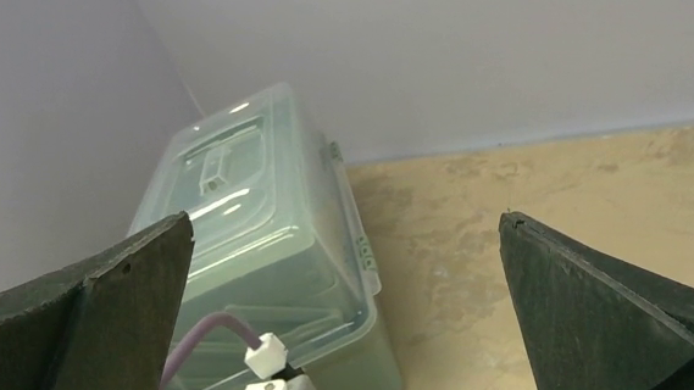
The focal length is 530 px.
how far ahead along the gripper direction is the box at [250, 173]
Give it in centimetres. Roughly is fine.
Approximately 23 centimetres.
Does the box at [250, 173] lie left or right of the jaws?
Going by the photo, left.
